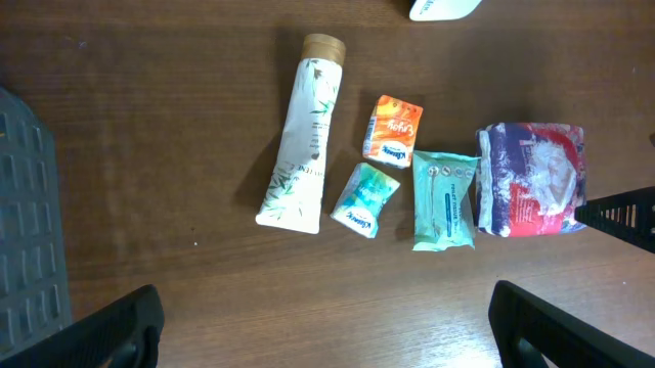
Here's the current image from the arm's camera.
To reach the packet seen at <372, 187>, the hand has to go right.
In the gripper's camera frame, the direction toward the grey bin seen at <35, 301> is down.
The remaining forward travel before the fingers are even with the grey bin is 123 millimeters.
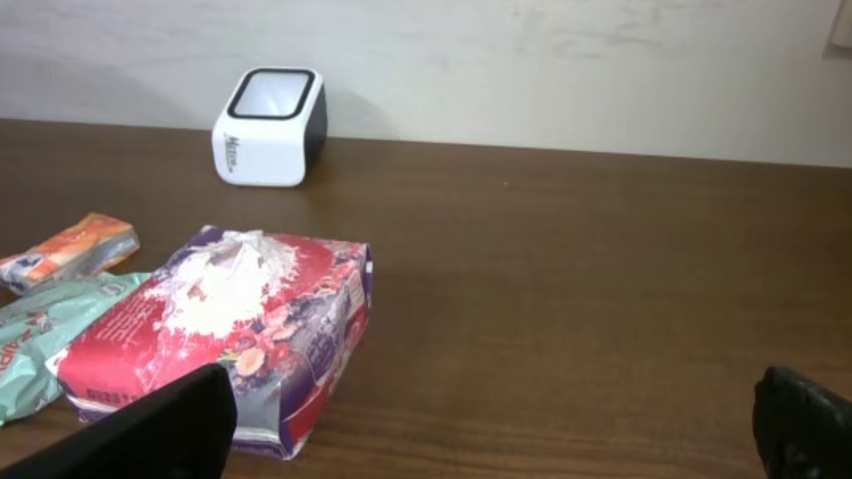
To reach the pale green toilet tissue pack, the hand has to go left.
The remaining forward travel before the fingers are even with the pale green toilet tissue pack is 161 millimeters.
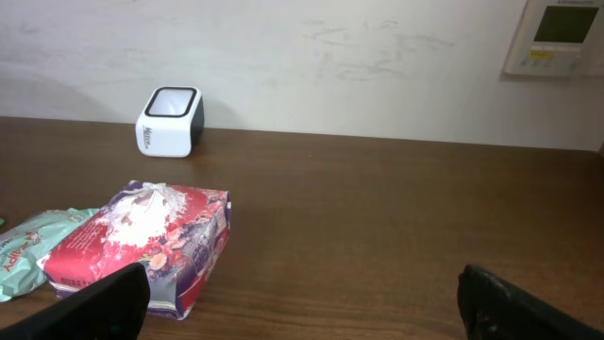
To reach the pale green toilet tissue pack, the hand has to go left.
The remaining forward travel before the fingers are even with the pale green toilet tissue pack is 161 millimeters.
